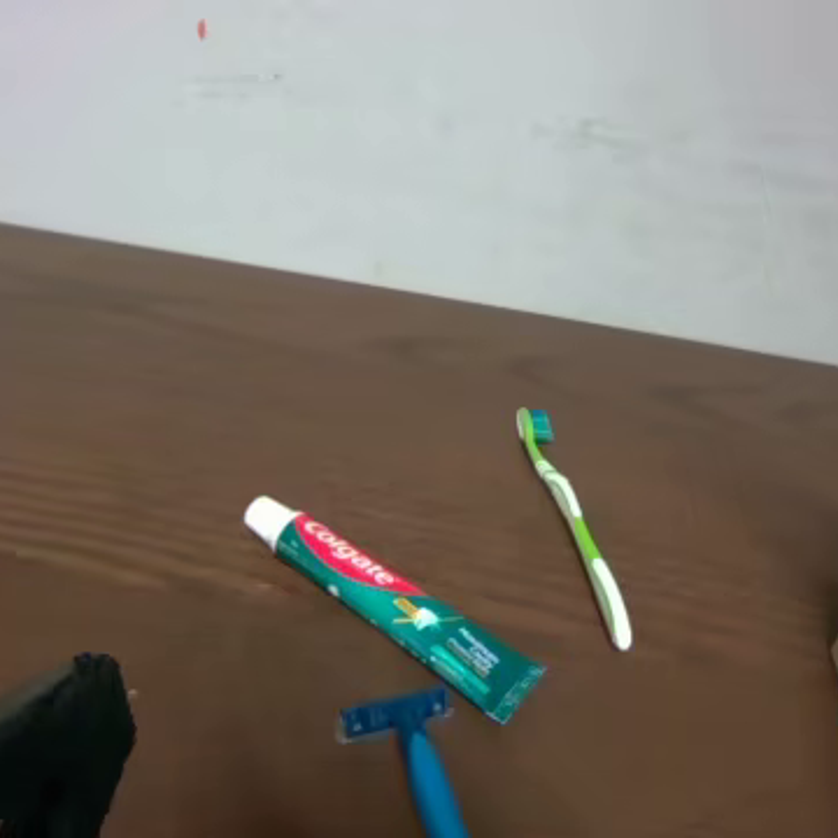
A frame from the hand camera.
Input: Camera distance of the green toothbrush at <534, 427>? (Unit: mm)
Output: Estimated at 450 mm.
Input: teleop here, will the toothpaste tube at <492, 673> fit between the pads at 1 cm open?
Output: No
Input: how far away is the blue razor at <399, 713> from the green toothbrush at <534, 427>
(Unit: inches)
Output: Best guess: 8.2 in.
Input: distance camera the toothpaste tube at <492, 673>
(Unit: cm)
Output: About 29.3 cm from the camera.
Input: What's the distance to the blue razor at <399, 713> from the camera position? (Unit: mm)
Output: Close to 281 mm.
